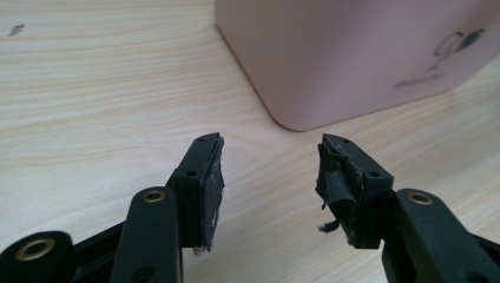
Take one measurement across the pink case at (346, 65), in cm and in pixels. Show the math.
Actual size ≈ 20.1 cm
Opposite edges: (242, 65), (484, 65)
Size in pixels = 484 − 242 = 242 px
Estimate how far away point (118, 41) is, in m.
0.194
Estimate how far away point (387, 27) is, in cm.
11.6
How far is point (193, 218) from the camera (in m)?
0.076
